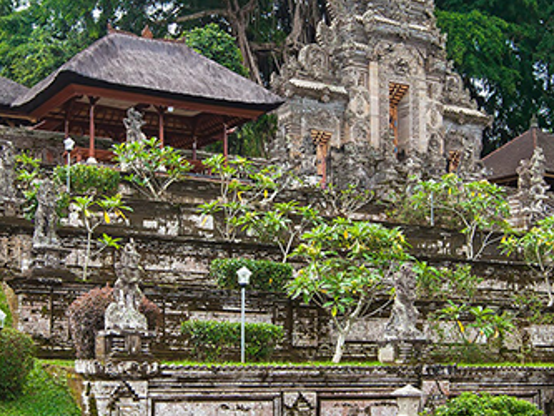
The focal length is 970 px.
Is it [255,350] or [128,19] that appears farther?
[128,19]

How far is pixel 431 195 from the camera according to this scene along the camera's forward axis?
2466 centimetres

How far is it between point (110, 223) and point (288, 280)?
4.12 metres

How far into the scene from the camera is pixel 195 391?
1195 centimetres

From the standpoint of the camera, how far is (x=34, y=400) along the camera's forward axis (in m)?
12.6

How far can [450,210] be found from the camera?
81.6ft

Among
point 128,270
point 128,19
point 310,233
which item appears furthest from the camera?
point 128,19

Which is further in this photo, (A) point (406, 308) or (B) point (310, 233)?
(B) point (310, 233)

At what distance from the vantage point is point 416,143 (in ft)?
120

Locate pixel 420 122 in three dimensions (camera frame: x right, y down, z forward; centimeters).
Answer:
(522, -316, 3678)

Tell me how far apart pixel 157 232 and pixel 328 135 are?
15.8m

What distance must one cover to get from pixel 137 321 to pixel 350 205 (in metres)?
12.8

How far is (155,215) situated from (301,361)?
5020 mm

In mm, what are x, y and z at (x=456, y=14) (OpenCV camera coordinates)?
(7156, -7802, 40238)

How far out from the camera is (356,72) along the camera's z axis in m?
35.5

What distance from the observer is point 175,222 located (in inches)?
798

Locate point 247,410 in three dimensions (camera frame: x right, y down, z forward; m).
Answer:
(-0.38, 2.55, 12.34)

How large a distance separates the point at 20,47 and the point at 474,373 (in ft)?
100

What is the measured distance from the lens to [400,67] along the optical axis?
3670cm

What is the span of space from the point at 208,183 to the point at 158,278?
5.62 m

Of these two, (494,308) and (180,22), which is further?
(180,22)

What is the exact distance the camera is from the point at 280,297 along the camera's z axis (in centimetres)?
1676

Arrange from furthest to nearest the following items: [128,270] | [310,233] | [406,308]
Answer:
[310,233]
[406,308]
[128,270]
